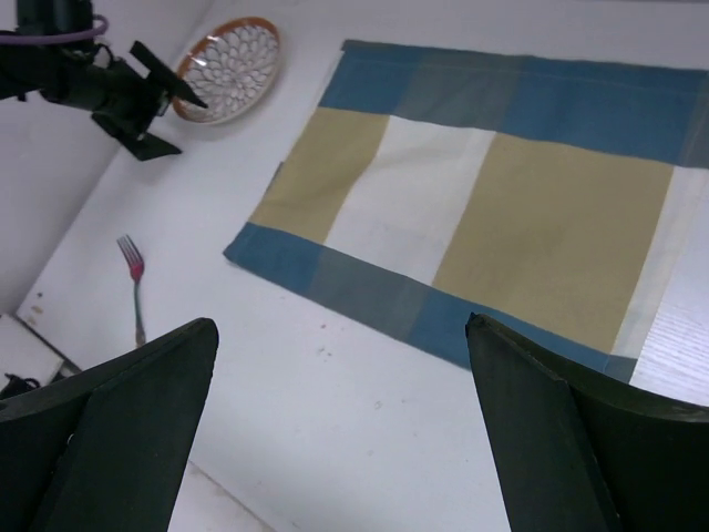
Let me check the distance from the spot at pixel (61, 484) to the spot at pixel (61, 58). Report lengths in inches. Roughly is fine. Format: JSON
Answer: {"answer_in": 22}
Compare the spot at pixel (61, 58) with the spot at pixel (186, 268): which one is closer to the camera? Format: JSON
Answer: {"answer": "spot at pixel (61, 58)"}
What is the true 3D distance from the spot at pixel (186, 268) to the spot at pixel (602, 321)? Report lengths in inches. Roughly is fine. Format: JSON
Answer: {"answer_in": 20}
Need to know the nearer one: the spot at pixel (61, 484) or the spot at pixel (418, 474). Format: JSON
Answer: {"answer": "spot at pixel (61, 484)"}
For the spot at pixel (602, 321) and the spot at pixel (191, 376), how much farther from the camera is the first? Report lengths in inches. Roughly is fine. Format: JSON
Answer: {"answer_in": 10}
Range to the spot at pixel (602, 131)? Report lengths in inches. Roughly is fine. Format: JSON
Answer: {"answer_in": 18}
